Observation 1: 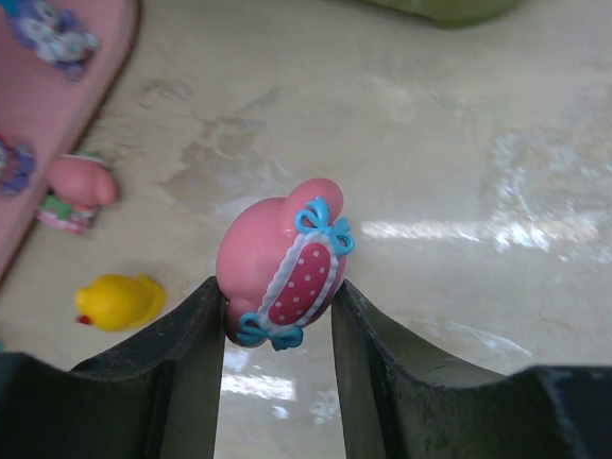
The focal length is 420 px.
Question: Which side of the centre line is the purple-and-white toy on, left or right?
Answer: Left

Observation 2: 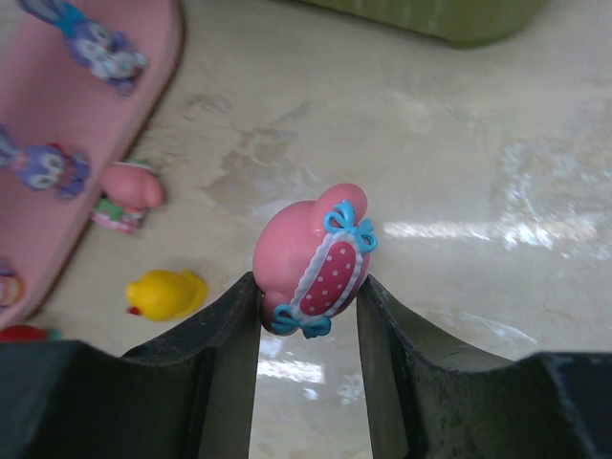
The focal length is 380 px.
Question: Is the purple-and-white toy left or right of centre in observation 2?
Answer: Left

